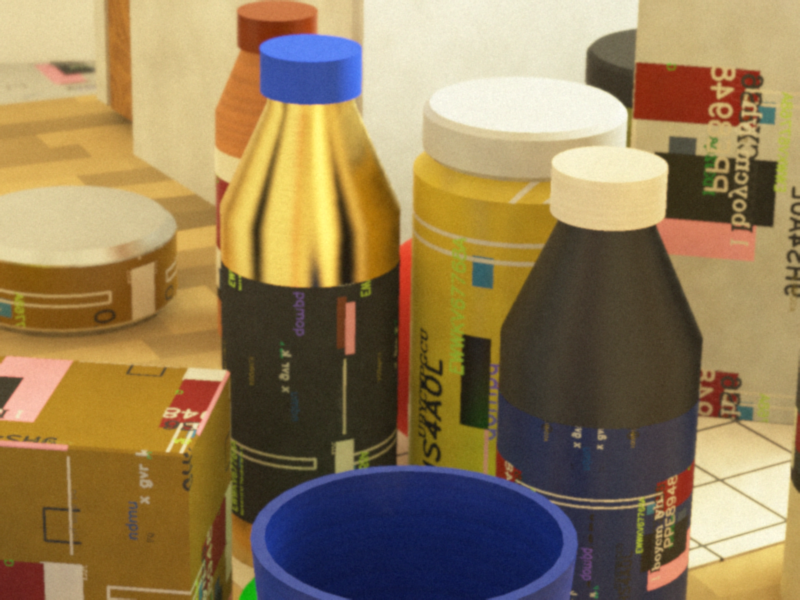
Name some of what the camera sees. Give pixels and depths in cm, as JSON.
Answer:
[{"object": "bottle", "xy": [606, 378], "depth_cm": 62.8}]

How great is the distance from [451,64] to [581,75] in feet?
0.21

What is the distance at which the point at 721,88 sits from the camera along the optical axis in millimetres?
823

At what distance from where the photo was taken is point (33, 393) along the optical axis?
0.69m

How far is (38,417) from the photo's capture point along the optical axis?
2.218ft

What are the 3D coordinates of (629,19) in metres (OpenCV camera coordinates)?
(0.095, -0.116, 1.006)

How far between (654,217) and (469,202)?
0.288 ft

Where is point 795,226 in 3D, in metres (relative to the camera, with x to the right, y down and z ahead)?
(0.135, -0.025, 0.835)

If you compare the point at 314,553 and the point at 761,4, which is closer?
the point at 314,553

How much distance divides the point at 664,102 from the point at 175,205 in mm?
311

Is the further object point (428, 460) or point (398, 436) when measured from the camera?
point (398, 436)

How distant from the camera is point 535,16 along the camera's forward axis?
98.1 cm

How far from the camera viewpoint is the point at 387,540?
563 millimetres

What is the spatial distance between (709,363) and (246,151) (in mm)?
215

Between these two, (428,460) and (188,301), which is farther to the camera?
(188,301)

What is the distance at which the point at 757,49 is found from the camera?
0.82 m

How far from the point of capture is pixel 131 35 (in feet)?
3.68

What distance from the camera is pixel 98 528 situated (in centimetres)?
66.6
